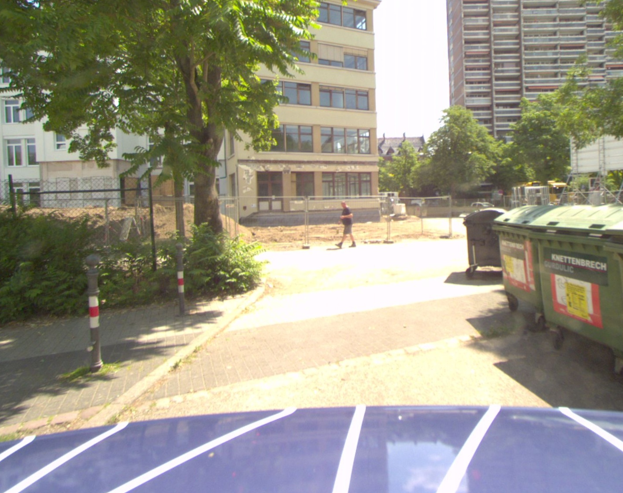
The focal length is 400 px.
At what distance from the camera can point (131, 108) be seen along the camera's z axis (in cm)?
565

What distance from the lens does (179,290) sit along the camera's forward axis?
5.93 metres

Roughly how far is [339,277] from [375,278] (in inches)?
38.3

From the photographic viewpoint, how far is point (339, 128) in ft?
118

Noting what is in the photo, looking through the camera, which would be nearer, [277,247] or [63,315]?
[63,315]

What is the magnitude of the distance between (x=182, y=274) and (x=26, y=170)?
142ft

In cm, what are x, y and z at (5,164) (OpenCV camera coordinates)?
(-2905, -813, 4203)

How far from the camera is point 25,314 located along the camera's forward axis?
619 centimetres

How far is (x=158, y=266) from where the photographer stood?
271 inches

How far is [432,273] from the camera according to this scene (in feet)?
30.5

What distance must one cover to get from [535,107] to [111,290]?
3897 centimetres

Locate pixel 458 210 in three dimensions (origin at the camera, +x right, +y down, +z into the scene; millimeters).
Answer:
(15613, -3758, 39576)

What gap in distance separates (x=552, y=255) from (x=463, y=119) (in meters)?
46.7

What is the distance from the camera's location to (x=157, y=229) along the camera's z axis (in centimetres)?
1980

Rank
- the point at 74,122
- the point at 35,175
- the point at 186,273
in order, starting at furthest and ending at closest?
the point at 35,175 → the point at 74,122 → the point at 186,273

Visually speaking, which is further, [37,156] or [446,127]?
[446,127]

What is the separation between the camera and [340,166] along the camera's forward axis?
36.1m

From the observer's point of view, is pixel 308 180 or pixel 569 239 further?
pixel 308 180

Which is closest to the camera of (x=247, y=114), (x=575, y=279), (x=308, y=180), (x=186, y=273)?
(x=575, y=279)

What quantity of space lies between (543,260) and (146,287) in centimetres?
591

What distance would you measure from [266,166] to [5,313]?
29.0 m

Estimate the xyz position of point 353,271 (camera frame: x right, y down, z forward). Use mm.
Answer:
(1195, 619, 10347)

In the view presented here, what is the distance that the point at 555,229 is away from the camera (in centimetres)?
372
